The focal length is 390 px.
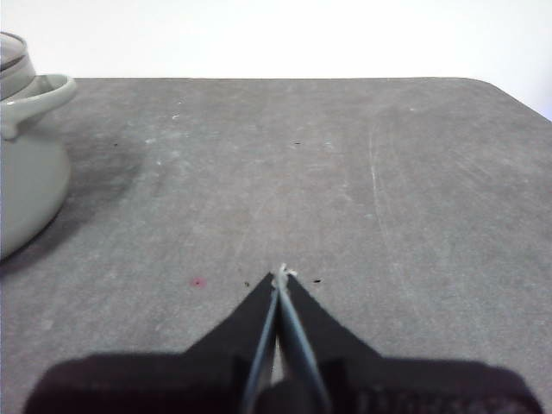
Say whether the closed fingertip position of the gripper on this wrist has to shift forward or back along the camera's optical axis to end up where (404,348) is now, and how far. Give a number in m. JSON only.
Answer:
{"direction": "forward", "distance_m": 0.118}

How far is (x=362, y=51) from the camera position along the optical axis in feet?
2.261

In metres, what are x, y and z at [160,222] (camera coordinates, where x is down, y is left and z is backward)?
(0.015, 0.109, -0.347)

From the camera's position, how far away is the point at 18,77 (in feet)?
0.901

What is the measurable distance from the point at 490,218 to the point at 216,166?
281mm

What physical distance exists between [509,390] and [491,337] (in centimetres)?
22.8

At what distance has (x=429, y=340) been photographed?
24.6cm

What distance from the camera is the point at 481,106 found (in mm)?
612

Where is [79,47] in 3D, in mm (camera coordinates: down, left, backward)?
(-274, 352, -678)

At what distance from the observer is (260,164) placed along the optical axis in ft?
1.450

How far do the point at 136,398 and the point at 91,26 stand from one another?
0.752m

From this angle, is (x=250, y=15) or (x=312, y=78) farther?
(x=312, y=78)

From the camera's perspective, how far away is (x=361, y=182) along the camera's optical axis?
41.1cm

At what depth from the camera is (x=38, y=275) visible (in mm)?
289

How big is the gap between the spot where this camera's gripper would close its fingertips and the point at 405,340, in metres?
0.155

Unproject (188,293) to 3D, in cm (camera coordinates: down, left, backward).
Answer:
(6.3, 6.7, -27.7)

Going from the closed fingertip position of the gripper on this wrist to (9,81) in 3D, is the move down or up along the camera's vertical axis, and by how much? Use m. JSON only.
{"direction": "up", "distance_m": 0.115}

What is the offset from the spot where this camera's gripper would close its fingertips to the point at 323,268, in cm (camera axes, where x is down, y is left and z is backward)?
(1.9, -3.1, -17.7)

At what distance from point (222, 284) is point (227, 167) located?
180mm

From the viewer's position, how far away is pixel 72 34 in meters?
0.665

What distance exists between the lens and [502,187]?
1.320 ft

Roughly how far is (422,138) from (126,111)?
41.8 centimetres

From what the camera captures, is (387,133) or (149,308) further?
(387,133)

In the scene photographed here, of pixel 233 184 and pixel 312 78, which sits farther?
pixel 312 78

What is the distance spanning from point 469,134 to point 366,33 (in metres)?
0.276

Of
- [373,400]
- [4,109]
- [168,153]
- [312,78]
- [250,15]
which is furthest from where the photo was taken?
[312,78]

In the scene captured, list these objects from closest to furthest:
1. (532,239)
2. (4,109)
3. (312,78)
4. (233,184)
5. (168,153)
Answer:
(4,109) → (532,239) → (233,184) → (168,153) → (312,78)
